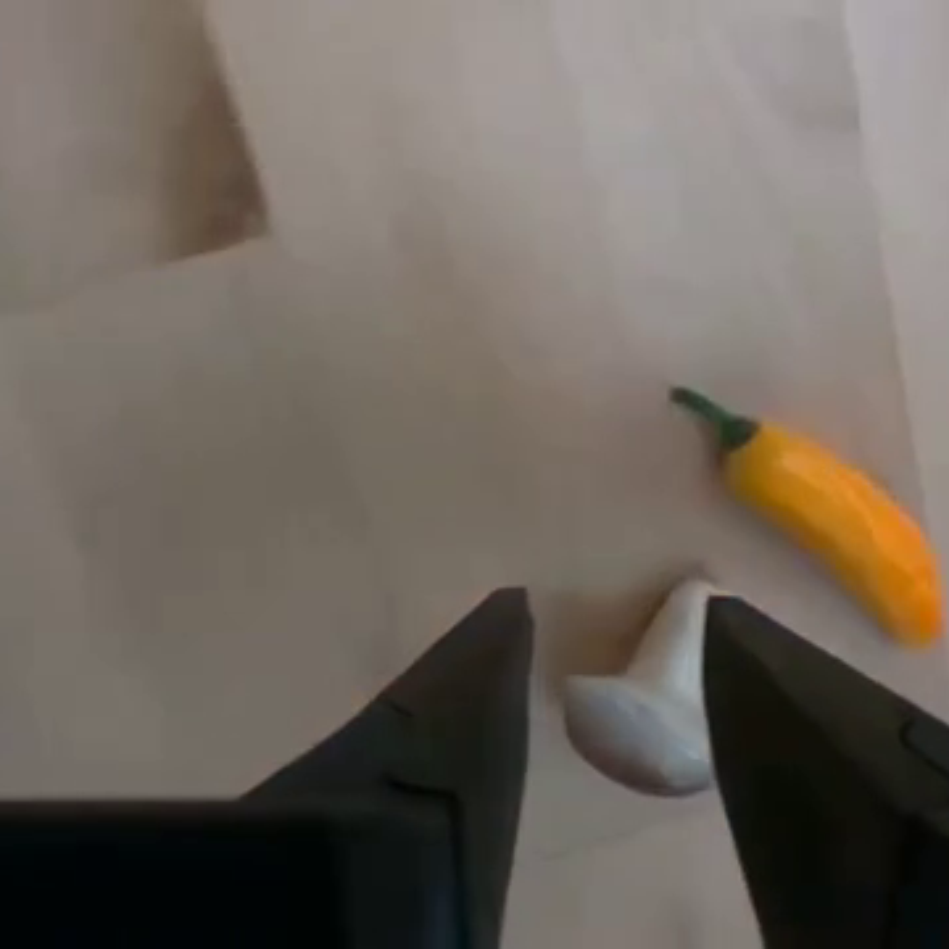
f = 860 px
What move do the gripper fingers need, in their own frame, to reach the orange pepper @ x=826, y=517, in cm? Positive means right and up and forward.
(4, 0, 3)

